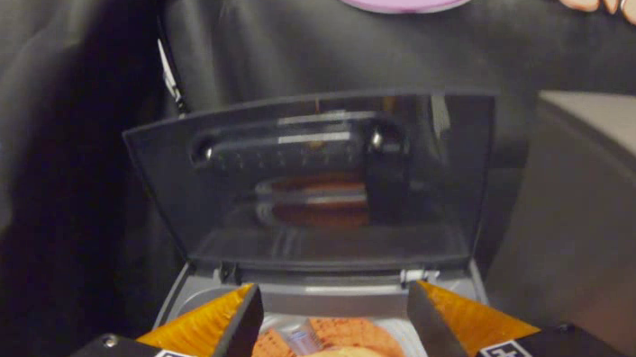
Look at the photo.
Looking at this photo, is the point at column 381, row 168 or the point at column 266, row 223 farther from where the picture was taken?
the point at column 266, row 223
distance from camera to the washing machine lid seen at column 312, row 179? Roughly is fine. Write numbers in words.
twenty-eight centimetres
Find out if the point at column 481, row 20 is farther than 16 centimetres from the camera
yes
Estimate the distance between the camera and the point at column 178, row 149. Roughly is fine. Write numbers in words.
twenty-eight centimetres
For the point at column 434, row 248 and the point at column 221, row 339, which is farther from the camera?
the point at column 434, row 248
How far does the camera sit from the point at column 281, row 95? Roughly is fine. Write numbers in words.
forty-seven centimetres
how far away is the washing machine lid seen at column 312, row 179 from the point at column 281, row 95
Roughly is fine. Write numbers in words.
twenty-five centimetres
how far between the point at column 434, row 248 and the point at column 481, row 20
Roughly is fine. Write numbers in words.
thirty-nine centimetres
